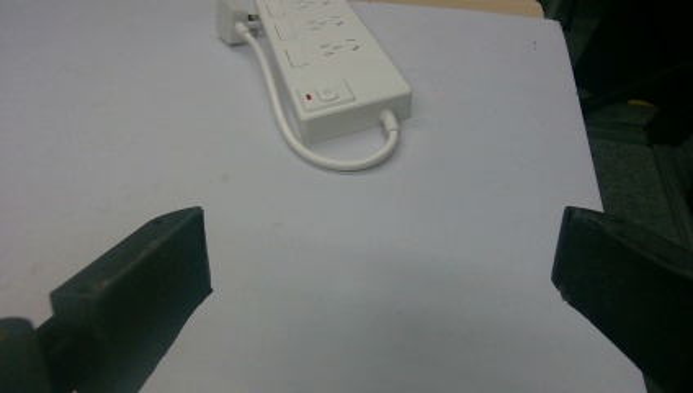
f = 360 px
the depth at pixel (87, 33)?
38.5 cm

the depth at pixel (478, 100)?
29.0 cm

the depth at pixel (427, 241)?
21.3 cm

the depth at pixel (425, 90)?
30.0 cm

